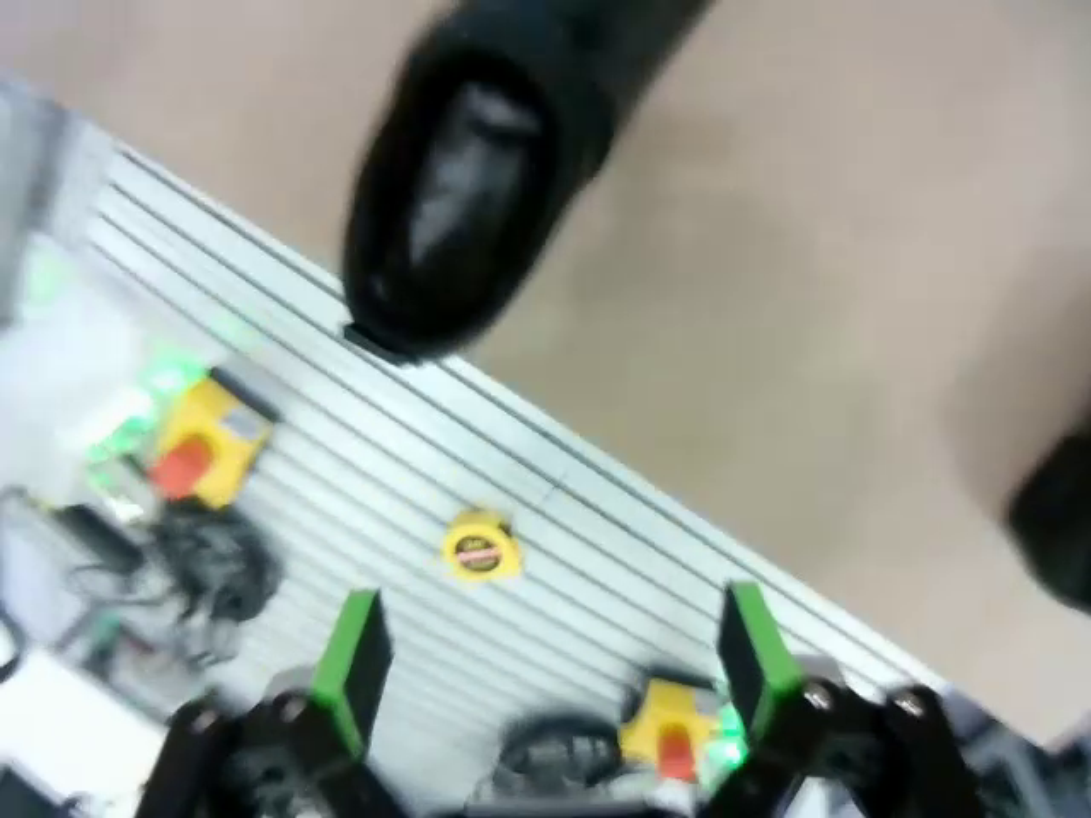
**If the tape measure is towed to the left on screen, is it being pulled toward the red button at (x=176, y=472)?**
Yes.

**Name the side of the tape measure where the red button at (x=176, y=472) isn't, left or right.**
Right.

